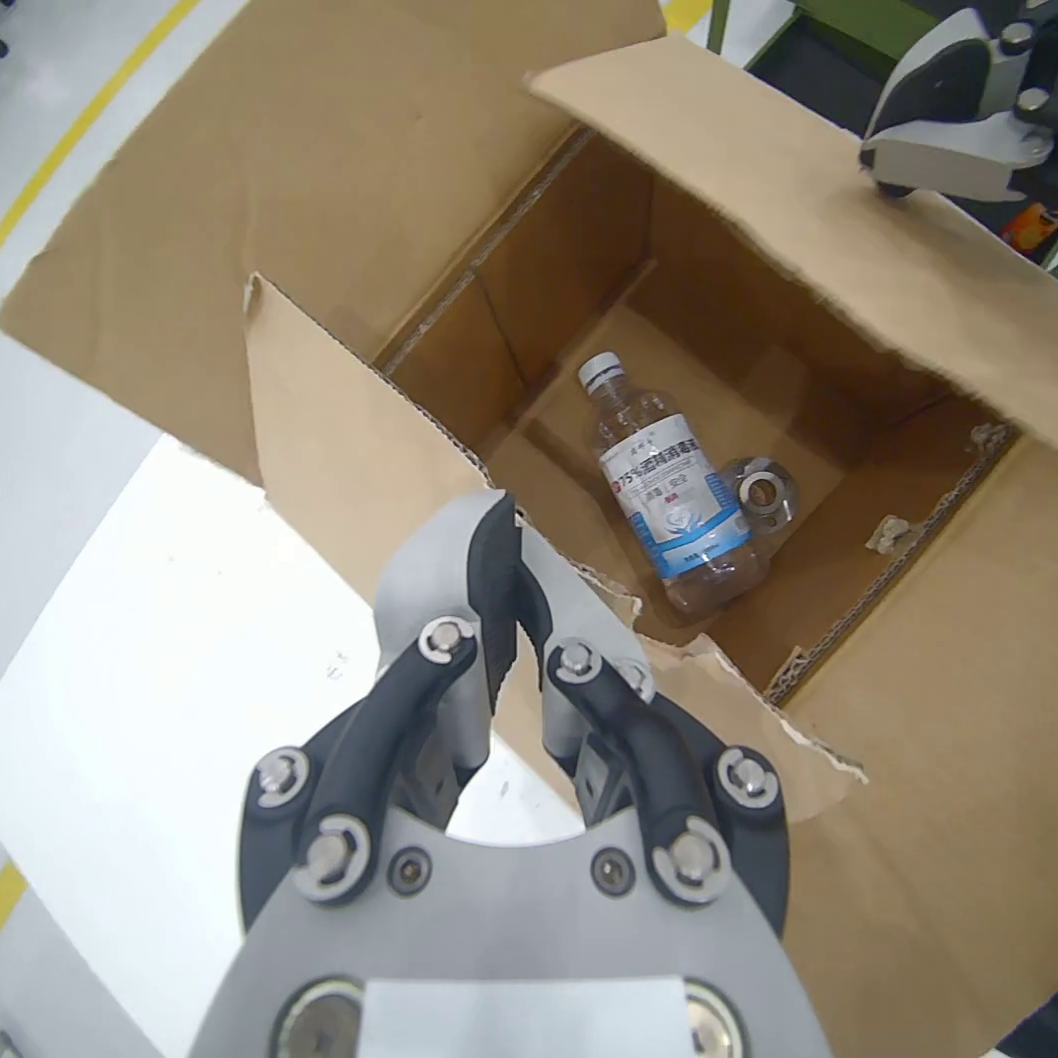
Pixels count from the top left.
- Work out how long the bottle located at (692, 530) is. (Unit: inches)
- It measures roughly 7.1 inches.
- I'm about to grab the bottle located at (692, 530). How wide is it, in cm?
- Something like 5.9 centimeters.
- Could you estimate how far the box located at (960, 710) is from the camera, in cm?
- The box located at (960, 710) sits about 15.9 centimeters away.
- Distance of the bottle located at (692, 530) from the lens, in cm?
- About 28.7 centimeters from the camera.
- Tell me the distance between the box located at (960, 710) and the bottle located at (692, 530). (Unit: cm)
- Estimated: 15.2 centimeters.
